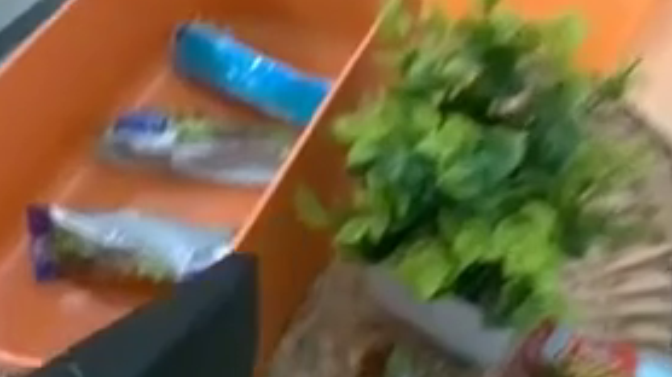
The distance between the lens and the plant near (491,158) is 245 millimetres.
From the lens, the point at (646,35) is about 464 millimetres away.
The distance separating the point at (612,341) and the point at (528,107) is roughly 151 millimetres.
